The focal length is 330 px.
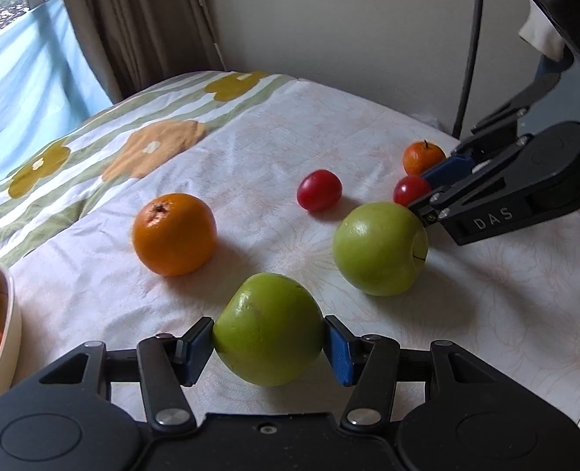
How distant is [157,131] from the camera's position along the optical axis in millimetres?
797

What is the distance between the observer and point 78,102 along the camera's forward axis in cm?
118.3

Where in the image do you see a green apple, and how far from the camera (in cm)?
(268, 328), 11.8 cm

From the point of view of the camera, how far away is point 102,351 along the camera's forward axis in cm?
8.3

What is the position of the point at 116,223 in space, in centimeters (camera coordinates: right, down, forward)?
(-15.9, -1.3, 26.8)

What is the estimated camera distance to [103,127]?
35.47 inches

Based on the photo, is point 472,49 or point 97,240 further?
point 472,49

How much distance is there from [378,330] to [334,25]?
0.946 meters

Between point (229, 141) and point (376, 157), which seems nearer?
point (376, 157)

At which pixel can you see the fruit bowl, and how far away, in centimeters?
(8, 335), 15.5 centimeters

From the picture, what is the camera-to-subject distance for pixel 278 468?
0.047 metres

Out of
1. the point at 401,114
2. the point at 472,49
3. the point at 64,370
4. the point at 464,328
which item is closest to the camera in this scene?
the point at 64,370

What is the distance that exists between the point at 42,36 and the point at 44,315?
1.451m

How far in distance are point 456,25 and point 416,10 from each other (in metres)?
0.110

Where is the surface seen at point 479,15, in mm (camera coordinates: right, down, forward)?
(332, -379, 387)

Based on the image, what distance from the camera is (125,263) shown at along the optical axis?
231 millimetres

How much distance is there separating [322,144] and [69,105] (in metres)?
1.438

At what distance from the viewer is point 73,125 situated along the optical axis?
121.1 centimetres

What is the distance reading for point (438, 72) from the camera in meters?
0.687
